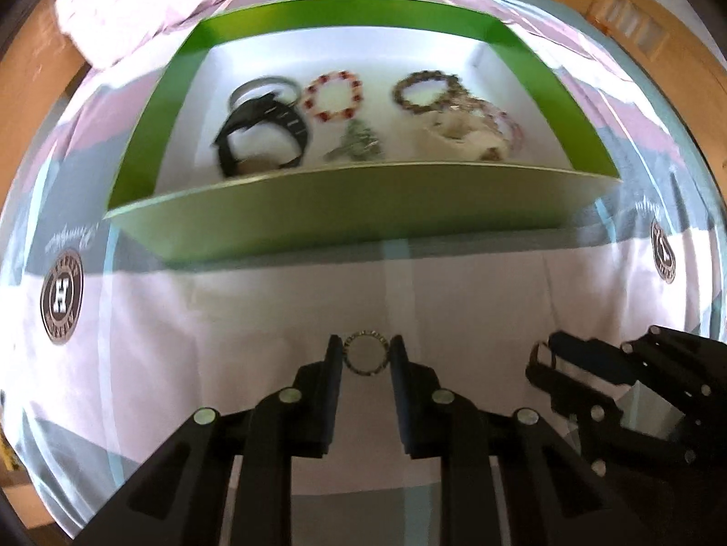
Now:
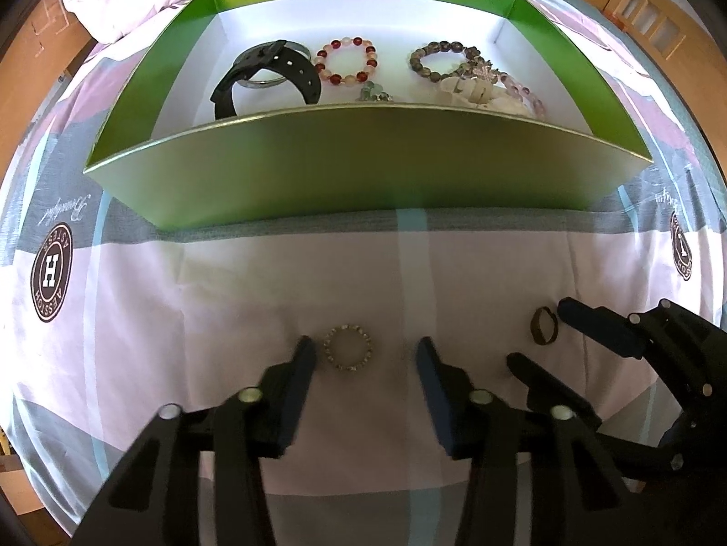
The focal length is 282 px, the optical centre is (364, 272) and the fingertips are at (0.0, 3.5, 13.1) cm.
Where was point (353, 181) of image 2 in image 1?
[342, 222]
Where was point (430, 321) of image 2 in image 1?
[414, 339]
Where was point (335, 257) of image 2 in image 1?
[329, 286]
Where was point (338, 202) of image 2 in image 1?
[330, 238]
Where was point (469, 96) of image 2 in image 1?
[447, 129]
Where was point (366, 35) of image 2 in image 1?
[352, 67]
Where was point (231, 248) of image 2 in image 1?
[237, 280]
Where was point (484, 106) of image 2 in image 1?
[457, 143]
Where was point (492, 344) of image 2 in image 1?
[471, 355]
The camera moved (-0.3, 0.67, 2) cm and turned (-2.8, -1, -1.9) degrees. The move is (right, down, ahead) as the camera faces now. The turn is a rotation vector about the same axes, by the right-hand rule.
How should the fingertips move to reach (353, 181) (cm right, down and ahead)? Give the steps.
Same point in image 1: (342, 222)
Lens distortion: too large to triangulate
Depth by eye ≈ 11.2 cm
Right of the camera = (x − centre x) × depth ÷ focal length = (353 − 364) × 11.2 ÷ 282 = -0.4 cm
Down from the camera = (y − centre y) × depth ÷ focal length = (181 − 272) × 11.2 ÷ 282 = -3.6 cm
Offset = (right, down, depth) − fingertips = (-0.4, -3.6, 11.2) − (0.0, 3.5, 13.1) = (-0.4, -7.1, -1.9) cm
Between the fingers? no
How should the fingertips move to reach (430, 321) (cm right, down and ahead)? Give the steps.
Same point in image 1: (414, 339)
Lens distortion: too large to triangulate
Depth by eye ≈ 13.1 cm
Right of the camera ≈ 3.2 cm
Down from the camera ≈ 2.4 cm
Offset = (right, down, depth) − fingertips = (3.2, 2.4, 13.1) − (0.0, 3.5, 13.1) = (3.2, -1.1, 0.0) cm
Between the fingers? maybe
